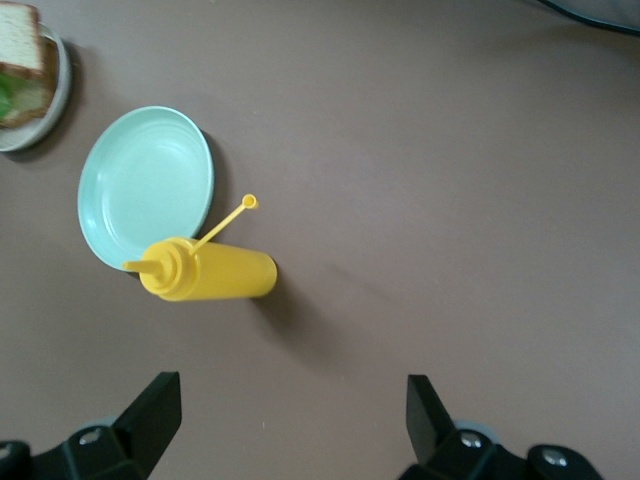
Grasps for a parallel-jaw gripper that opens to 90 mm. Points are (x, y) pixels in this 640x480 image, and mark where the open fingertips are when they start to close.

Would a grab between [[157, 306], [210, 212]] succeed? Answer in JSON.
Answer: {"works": true}

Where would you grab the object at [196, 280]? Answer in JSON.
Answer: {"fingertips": [[164, 226], [188, 310]]}

